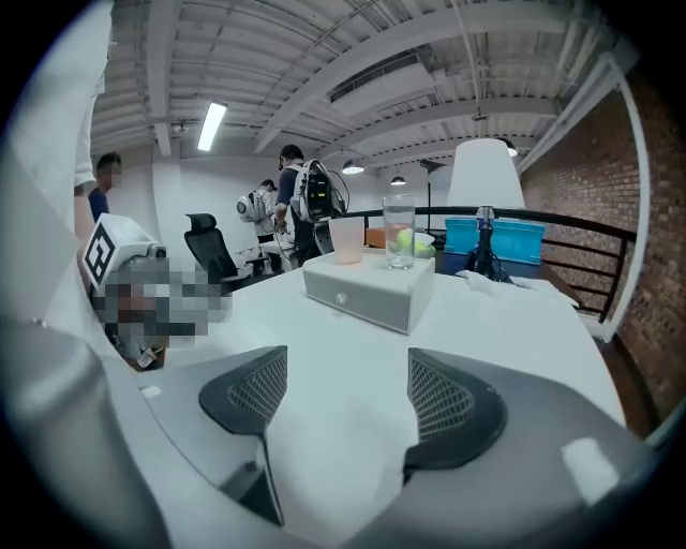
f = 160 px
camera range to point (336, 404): 5.4 in.
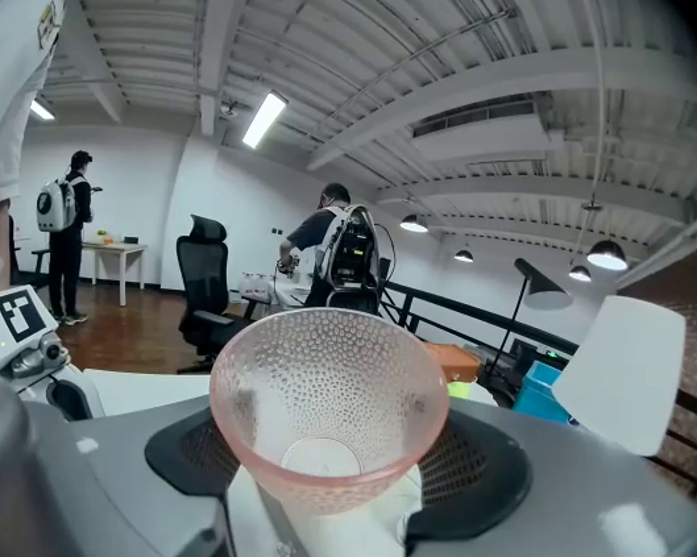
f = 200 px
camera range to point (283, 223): 142.7 in.
